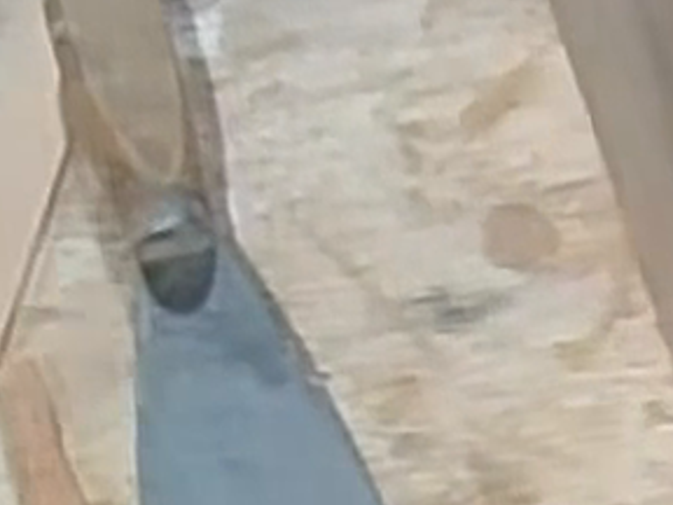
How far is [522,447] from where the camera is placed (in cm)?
35.0

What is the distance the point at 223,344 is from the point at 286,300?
2.1cm

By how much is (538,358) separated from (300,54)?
106 millimetres

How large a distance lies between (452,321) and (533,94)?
70 millimetres

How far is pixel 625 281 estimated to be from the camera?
377 mm

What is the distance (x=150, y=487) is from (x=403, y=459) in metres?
0.049

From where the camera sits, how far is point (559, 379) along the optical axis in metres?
0.360

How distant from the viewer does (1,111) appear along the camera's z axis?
0.418m

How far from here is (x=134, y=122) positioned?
1.269 ft

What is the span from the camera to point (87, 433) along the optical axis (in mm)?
357

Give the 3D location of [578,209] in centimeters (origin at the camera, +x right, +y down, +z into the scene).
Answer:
(5.3, -0.9, 39.2)

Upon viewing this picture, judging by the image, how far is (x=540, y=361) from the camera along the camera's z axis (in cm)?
36.4

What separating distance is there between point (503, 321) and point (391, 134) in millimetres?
59

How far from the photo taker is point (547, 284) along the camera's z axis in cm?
37.8

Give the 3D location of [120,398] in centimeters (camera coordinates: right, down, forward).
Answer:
(-4.3, 2.9, 36.3)

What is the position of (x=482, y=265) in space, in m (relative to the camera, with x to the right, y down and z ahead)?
(0.031, 0.003, 0.382)

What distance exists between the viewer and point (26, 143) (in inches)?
16.18

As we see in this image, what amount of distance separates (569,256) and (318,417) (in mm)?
68
